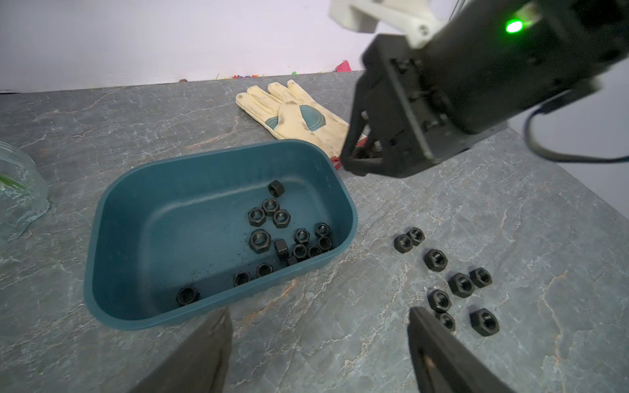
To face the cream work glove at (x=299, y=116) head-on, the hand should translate 31mm to the left and 22mm up.
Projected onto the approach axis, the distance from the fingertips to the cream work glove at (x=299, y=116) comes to 369mm.
